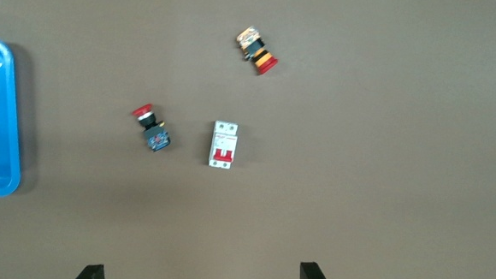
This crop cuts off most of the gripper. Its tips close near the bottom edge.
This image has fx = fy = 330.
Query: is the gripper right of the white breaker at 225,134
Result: no
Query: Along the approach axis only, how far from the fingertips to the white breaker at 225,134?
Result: 38.7 centimetres
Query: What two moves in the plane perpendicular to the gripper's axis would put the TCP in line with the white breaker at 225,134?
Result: right: 1.6 centimetres, up: 3.8 centimetres
